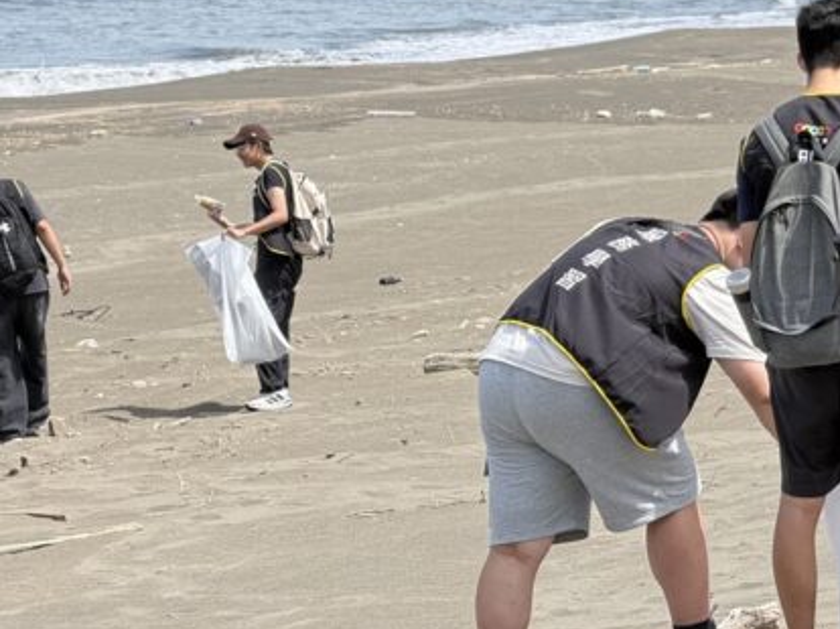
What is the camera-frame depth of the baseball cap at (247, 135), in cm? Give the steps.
Edges: (224, 139), (272, 140)
Actual size across the line of sight ≈ 27.3 cm
Size in the image = sqrt((272 - 224)^2 + (140 - 139)^2) = 48 px
Focal length ≈ 5040 px
Distance = focal length * actual size / size in the image = 5040 * 27.3 / 48 = 2866.5 cm
